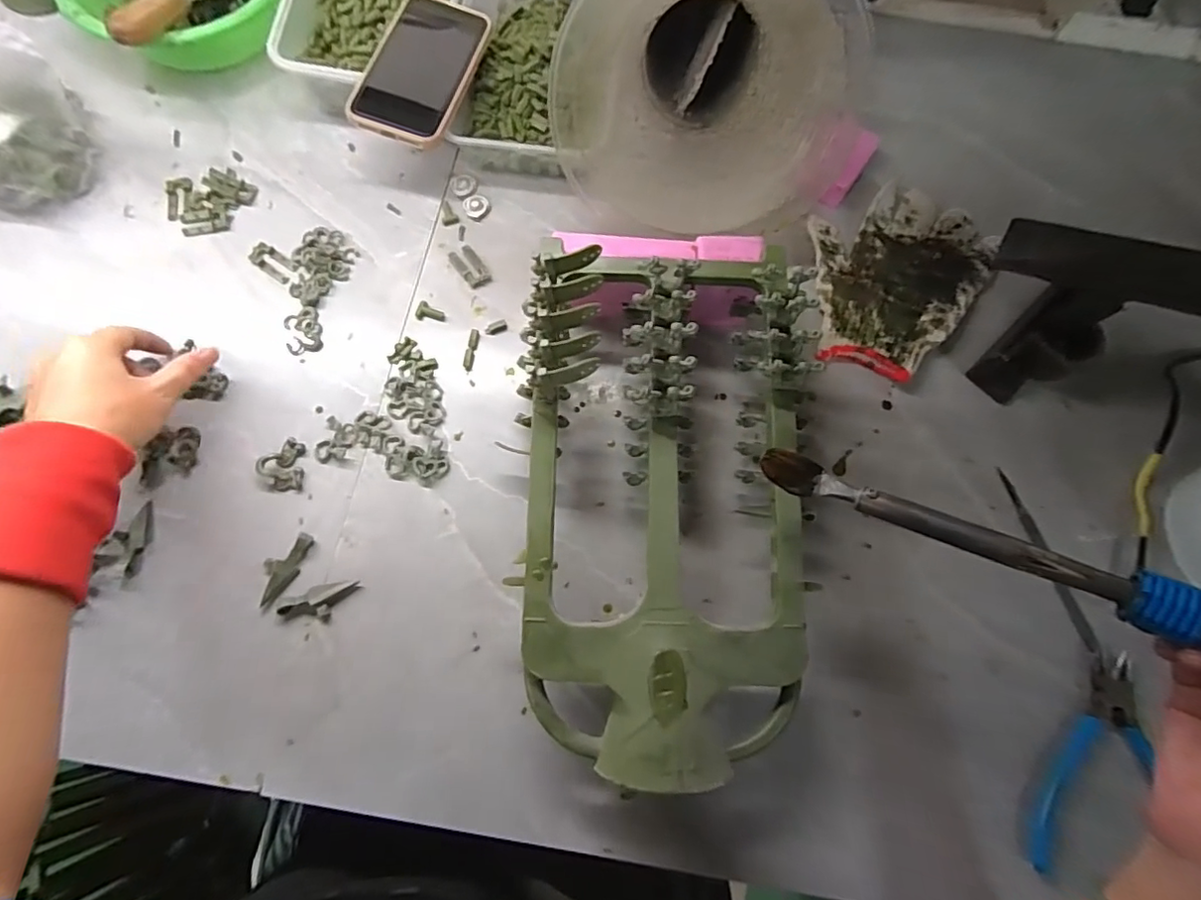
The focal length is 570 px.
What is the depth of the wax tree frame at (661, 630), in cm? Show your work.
Edges: (668, 261), (668, 794)
Real size ≈ 35.6 cm
Size in pixels = 794 - 261 = 533 px
Depth = focal length · real size / size in pixels = 570 · 35.6 / 533 = 38.1 cm
